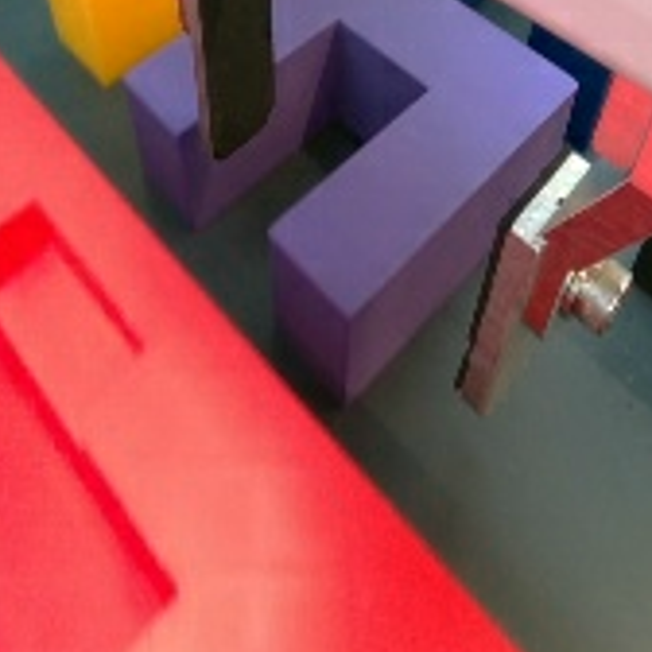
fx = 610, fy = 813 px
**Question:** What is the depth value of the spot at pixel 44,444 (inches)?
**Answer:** 6.0 inches

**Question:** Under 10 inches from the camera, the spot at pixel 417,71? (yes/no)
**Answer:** yes

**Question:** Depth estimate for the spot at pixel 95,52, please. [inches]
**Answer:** 8.9 inches

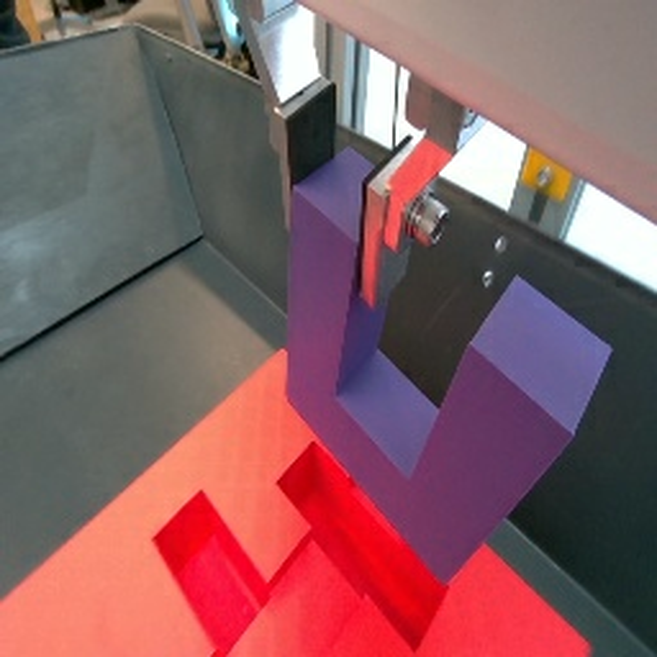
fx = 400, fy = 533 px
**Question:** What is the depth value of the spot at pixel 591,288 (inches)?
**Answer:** 9.2 inches

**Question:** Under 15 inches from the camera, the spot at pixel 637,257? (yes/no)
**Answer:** yes

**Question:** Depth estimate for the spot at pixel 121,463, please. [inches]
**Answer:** 12.3 inches

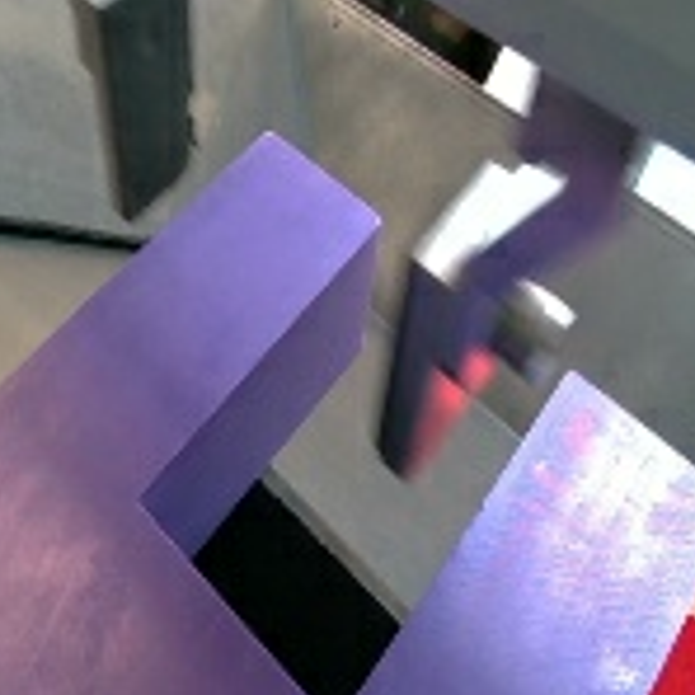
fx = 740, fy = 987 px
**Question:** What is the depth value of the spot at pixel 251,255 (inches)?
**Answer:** 7.7 inches

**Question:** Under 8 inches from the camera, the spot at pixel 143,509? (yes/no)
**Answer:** yes

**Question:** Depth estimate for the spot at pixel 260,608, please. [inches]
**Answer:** 5.9 inches

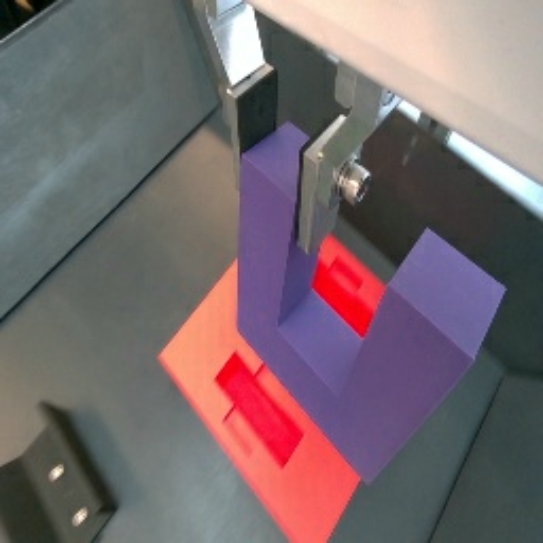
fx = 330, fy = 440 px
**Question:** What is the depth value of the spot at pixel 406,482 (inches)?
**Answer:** 14.9 inches

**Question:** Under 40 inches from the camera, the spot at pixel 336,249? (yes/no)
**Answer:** yes

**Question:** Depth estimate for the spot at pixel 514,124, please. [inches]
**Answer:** 2.3 inches

